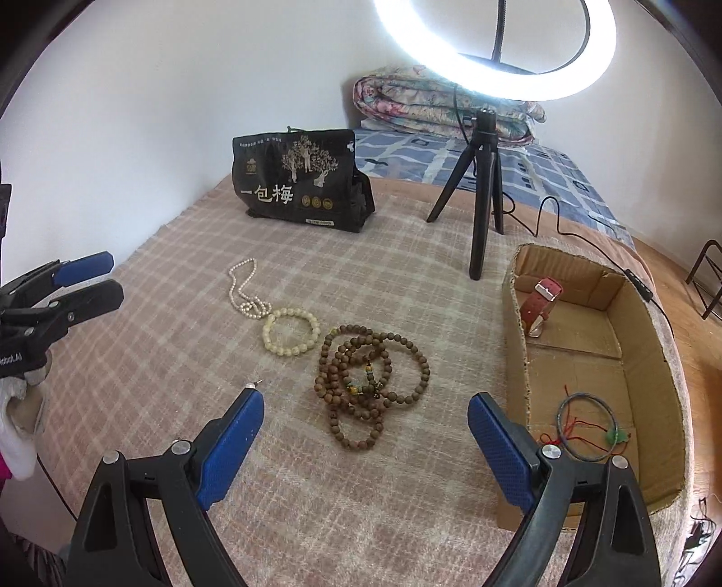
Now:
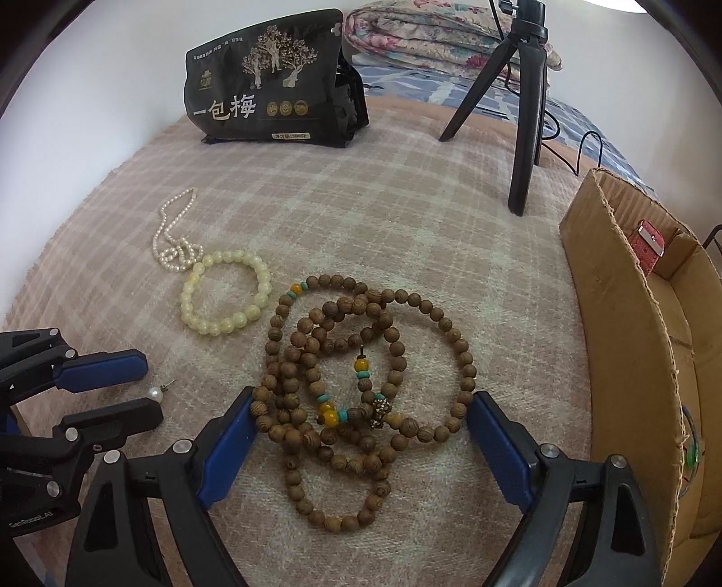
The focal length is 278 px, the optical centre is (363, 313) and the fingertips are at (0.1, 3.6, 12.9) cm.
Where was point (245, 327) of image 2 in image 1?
[306, 351]
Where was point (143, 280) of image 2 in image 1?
[228, 321]
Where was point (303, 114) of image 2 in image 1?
[329, 209]
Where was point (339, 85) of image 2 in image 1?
[354, 185]
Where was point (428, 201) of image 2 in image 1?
[411, 277]
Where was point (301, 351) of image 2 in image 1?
[339, 361]
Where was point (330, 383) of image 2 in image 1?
[353, 379]
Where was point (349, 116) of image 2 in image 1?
[361, 206]
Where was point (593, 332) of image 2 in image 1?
[511, 353]
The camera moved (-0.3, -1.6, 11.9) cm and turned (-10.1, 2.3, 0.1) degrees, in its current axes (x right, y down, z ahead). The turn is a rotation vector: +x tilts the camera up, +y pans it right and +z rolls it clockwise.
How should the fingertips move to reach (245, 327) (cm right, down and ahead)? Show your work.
Same point in image 1: (306, 351)
Lens distortion: too large to triangulate
Depth by eye ≈ 13.0 cm
Right of the camera ≈ -5.9 cm
Down from the camera ≈ 0.7 cm
From the fingertips = (right, down, depth) - fingertips = (-5.9, 0.7, 13.0) - (0.1, 3.6, 12.9) = (-6.0, -2.9, 0.1) cm
Between the fingers? no
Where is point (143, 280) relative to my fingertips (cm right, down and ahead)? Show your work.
Same point in image 1: (228, 321)
Lens distortion: too large to triangulate
Depth by eye ≈ 15.1 cm
Right of the camera ≈ -15.6 cm
Down from the camera ≈ -2.4 cm
From the fingertips = (right, down, depth) - fingertips = (-15.6, -2.4, 15.1) - (0.1, 3.6, 12.9) = (-15.7, -6.0, 2.2) cm
Between the fingers? no
